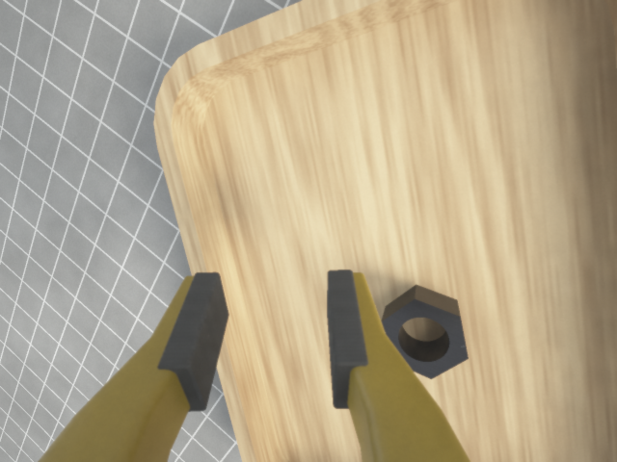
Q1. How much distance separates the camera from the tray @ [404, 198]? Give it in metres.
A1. ~0.117 m

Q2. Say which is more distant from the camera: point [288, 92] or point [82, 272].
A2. Point [82, 272]

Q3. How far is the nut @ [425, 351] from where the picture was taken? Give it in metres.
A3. ~0.119 m

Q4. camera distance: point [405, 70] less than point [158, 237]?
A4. Yes

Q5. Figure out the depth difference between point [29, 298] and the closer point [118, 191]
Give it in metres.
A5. ~0.044 m

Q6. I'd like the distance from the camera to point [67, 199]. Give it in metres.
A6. ~0.178 m

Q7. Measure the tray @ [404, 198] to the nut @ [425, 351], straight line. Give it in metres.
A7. ~0.055 m

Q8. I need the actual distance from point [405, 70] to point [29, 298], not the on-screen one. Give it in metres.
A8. ~0.248 m

